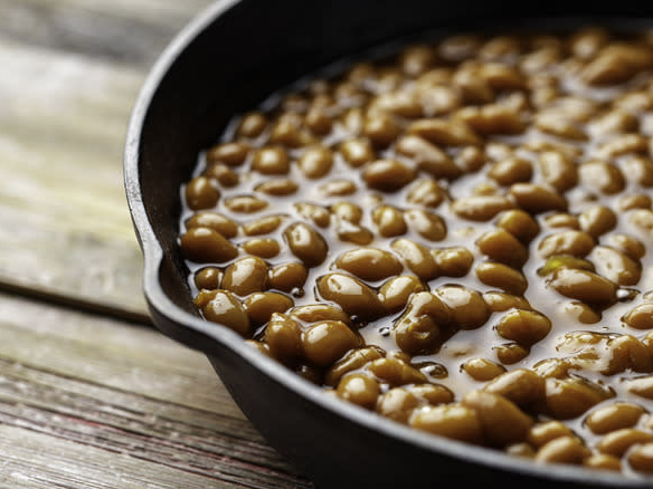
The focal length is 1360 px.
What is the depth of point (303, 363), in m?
0.255
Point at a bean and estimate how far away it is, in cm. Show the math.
Position in the image: (448, 422)
Edges: (412, 415), (481, 428)
Size in the image = sqrt((481 - 412)^2 + (428 - 415)^2) = 70 px
Actual size ≈ 1.2 cm
Distance = focal length * actual size / size in the image = 1360 * 1.2 / 70 = 23.3 cm
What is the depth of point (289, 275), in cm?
27.0
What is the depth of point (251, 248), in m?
0.278
